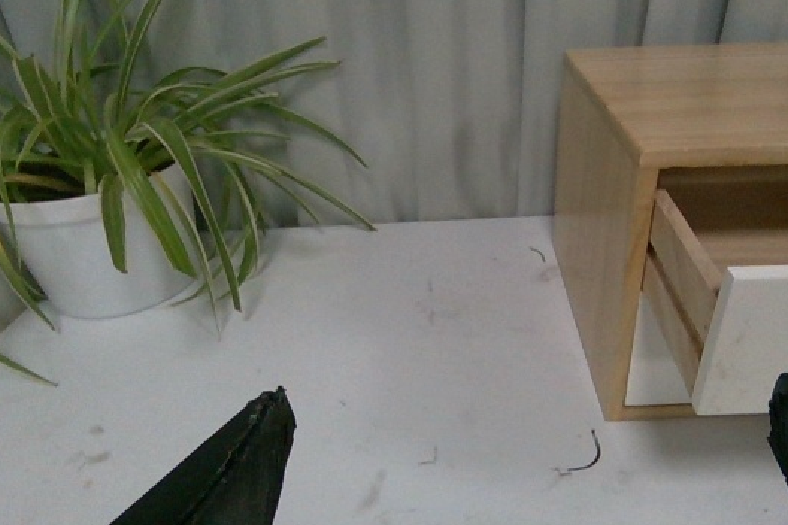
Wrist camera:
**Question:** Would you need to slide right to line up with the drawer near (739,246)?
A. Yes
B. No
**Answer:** A

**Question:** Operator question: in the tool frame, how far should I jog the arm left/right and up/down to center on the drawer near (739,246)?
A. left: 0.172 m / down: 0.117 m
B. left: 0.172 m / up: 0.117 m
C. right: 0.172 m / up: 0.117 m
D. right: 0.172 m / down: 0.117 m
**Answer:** D

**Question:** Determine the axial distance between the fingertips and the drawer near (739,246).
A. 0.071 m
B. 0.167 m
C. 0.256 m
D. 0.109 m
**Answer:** C

